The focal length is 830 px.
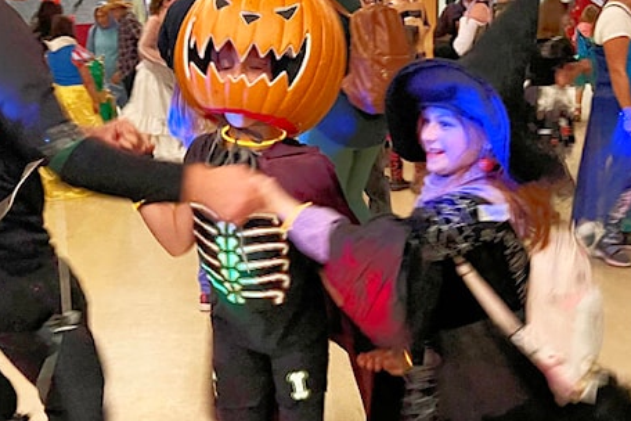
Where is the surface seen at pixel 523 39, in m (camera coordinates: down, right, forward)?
(-0.36, 0.44, 1.81)

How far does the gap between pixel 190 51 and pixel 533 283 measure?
88 cm

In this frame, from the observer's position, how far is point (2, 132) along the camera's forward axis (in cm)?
154

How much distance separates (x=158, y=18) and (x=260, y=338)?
2.81m

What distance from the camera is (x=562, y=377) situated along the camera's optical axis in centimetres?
169

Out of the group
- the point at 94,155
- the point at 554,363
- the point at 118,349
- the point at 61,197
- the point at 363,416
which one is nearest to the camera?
the point at 94,155

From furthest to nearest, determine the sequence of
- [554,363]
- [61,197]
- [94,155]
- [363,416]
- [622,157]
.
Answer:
[61,197], [622,157], [363,416], [554,363], [94,155]

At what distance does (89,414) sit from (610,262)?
3269 millimetres

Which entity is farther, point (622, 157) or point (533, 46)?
point (622, 157)

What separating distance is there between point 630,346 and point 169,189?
248 centimetres

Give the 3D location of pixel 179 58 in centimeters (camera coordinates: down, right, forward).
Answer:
(-34, -31, 184)

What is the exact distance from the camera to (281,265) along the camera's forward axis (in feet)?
6.05

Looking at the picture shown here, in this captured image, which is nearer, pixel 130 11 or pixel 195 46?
pixel 195 46

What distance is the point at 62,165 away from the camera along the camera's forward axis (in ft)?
4.63

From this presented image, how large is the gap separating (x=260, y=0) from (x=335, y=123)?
58.6 inches

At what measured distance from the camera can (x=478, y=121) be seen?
1712 mm

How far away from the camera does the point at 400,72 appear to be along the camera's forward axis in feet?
5.84

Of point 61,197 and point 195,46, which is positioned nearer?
point 195,46

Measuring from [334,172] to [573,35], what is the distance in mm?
3526

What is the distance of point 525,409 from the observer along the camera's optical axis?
1.75 meters

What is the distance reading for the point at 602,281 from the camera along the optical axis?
4.06 metres

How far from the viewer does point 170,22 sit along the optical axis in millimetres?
2475

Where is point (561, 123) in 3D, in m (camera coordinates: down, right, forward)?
(-0.31, 0.89, 3.07)
